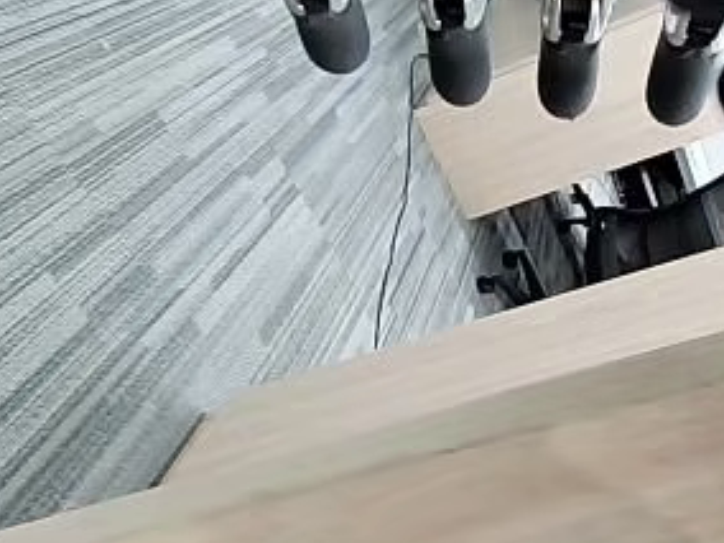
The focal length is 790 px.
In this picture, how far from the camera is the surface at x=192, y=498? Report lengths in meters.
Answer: 0.122 meters
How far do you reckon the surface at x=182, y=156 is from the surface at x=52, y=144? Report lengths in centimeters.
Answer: 24.1 centimeters
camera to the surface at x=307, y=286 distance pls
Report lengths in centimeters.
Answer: 148.3 centimeters
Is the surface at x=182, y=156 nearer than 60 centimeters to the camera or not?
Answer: No
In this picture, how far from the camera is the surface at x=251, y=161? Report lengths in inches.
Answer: 57.3 inches
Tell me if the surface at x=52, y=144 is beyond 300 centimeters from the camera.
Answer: No
